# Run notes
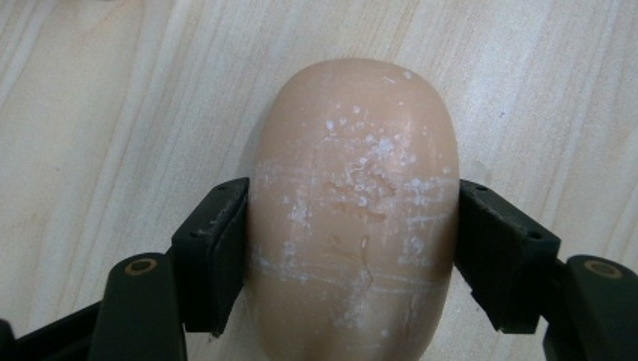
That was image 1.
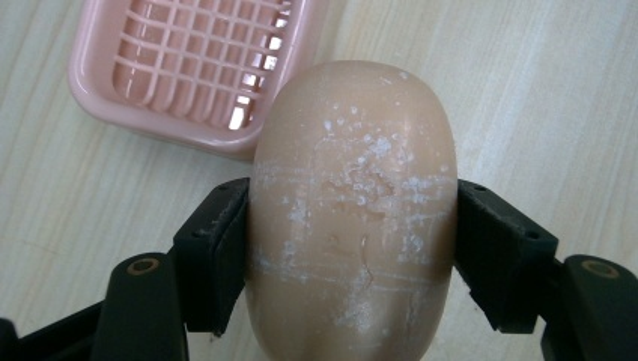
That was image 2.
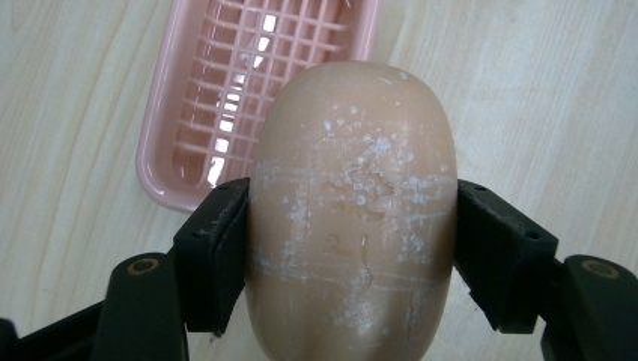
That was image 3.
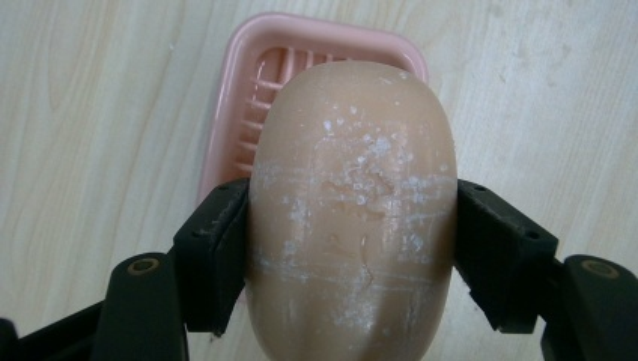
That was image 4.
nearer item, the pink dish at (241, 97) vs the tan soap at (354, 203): the tan soap
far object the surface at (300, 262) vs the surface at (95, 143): the surface at (95, 143)
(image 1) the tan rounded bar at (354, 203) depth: 7.2 centimetres
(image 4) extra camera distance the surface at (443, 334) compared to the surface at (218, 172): 2.8 centimetres
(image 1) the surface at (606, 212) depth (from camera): 10.8 centimetres
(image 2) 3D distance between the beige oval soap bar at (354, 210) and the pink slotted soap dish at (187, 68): 10.8 centimetres
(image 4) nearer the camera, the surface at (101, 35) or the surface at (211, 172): the surface at (211, 172)
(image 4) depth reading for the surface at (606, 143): 15.8 centimetres
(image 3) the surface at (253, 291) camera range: 8.1 centimetres
